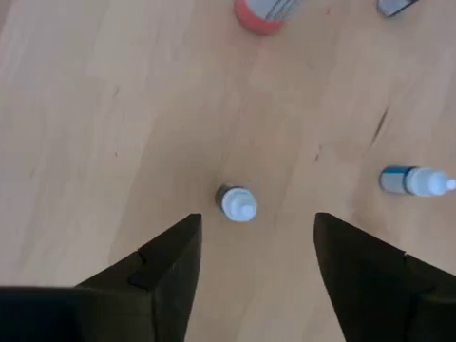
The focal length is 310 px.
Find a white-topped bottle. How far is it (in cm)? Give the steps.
Location: (237, 203)
Opposite edges: (217, 203), (256, 203)
Size in pixels = 256 - 217 = 39 px
True size ≈ 2.5 cm
Depth = focal length * true size / size in pixels = 310 * 2.5 / 39 = 19.9 cm
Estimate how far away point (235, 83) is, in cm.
19.7
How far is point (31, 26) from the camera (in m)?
0.171
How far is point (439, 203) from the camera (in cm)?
23.5
